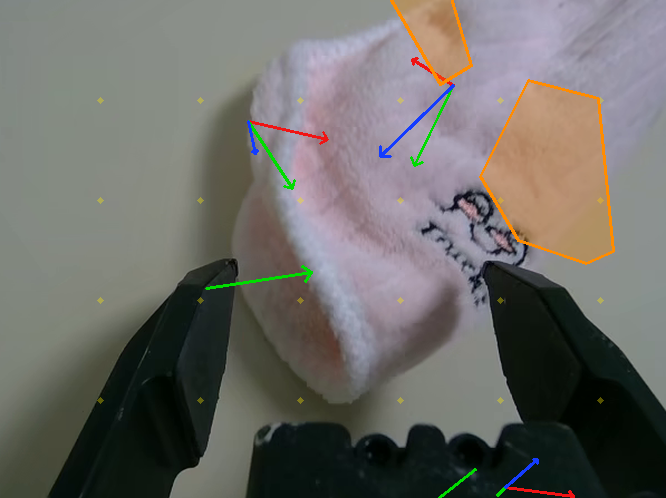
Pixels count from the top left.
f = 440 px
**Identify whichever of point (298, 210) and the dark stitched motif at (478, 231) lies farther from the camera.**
Of point (298, 210) and the dark stitched motif at (478, 231), the one sitting further away is the dark stitched motif at (478, 231).

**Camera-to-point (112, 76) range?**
From the viewpoint of this photo, point (112, 76) is 0.168 meters away.

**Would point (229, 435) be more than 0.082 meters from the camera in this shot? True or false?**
True.

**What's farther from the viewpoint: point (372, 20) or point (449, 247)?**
When point (372, 20) and point (449, 247) are compared by camera distance, the farther is point (372, 20).

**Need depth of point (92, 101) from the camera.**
The camera sees point (92, 101) at a depth of 0.163 meters.

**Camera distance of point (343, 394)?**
Point (343, 394) is at a depth of 0.119 meters.

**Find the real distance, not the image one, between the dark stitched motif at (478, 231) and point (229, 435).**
In the real scene, the dark stitched motif at (478, 231) and point (229, 435) are separated by 0.100 meters, point to point.

